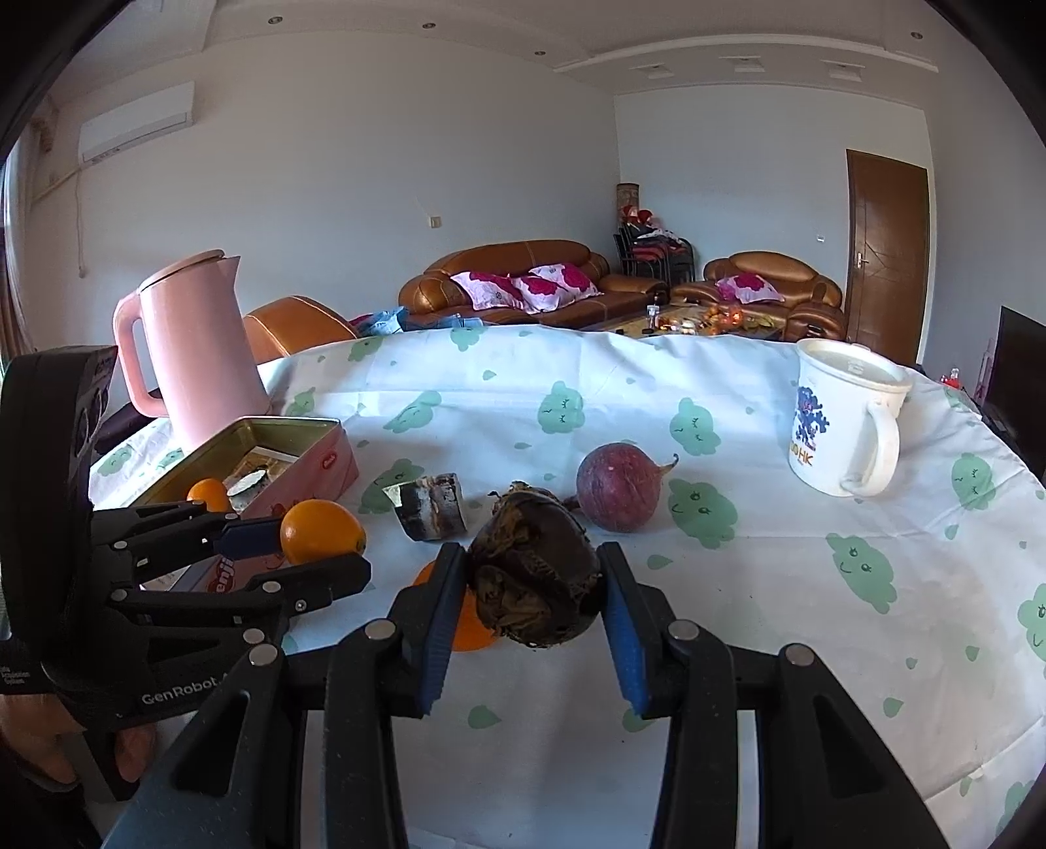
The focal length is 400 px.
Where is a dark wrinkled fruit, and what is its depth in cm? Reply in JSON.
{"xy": [535, 578], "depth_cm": 9.9}
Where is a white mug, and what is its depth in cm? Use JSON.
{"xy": [844, 449], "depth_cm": 21.3}
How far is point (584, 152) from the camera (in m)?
3.322
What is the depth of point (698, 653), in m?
0.064
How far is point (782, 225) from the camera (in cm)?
285.0
